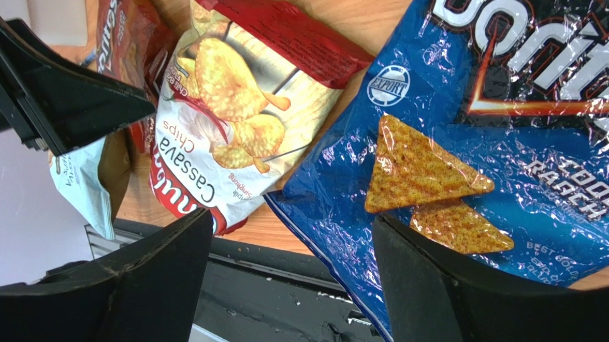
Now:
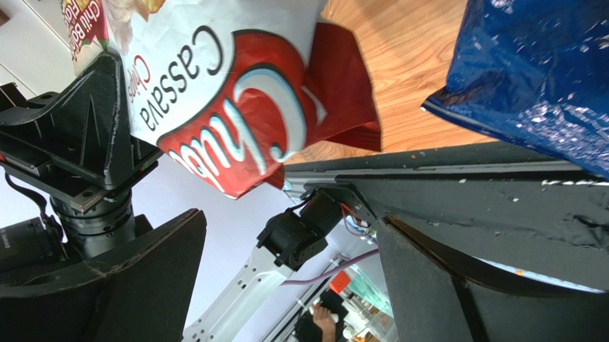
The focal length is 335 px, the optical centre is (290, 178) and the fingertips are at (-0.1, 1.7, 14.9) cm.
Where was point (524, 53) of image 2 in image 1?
[328, 189]
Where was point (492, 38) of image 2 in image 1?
[317, 173]
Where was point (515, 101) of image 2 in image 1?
[316, 213]
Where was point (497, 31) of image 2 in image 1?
[320, 171]
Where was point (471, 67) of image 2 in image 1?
[301, 184]
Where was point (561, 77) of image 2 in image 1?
[339, 209]
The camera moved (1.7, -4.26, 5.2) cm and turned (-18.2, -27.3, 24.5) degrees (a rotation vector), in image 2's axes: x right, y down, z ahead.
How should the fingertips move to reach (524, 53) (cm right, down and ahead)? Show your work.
Match in image 1: (328, 189)
Lens distortion: too large to triangulate
Estimated depth ≈ 14.1 cm
Right of the camera ≈ 10.0 cm
Down from the camera ≈ -5.3 cm
Offset = (right, down, depth) − fingertips = (10.0, -5.3, 14.1) − (-0.1, 1.7, 14.9) = (10.1, -7.0, -0.8) cm
Between the fingers? no
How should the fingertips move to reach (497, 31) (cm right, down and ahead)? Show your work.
Match in image 1: (320, 171)
Lens distortion: small, but the shift is too small to rely on once the turn is undone
Estimated depth ≈ 14.5 cm
Right of the camera = (x − centre x) × depth ÷ focal length = (497 − 290) × 14.5 ÷ 335 = 9.0 cm
Down from the camera = (y − centre y) × depth ÷ focal length = (31 − 178) × 14.5 ÷ 335 = -6.4 cm
Offset = (right, down, depth) − fingertips = (9.0, -6.4, 14.5) − (-0.1, 1.7, 14.9) = (9.1, -8.1, -0.4) cm
Between the fingers? no
